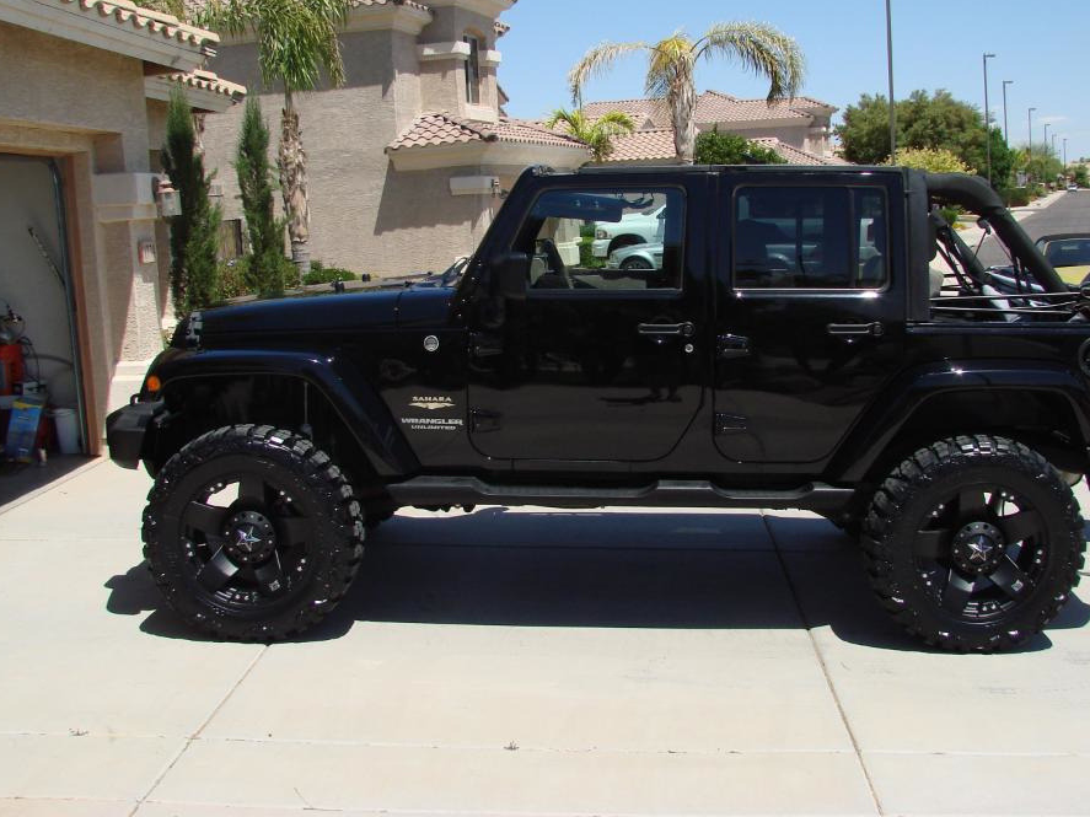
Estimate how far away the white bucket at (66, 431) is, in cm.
885.2
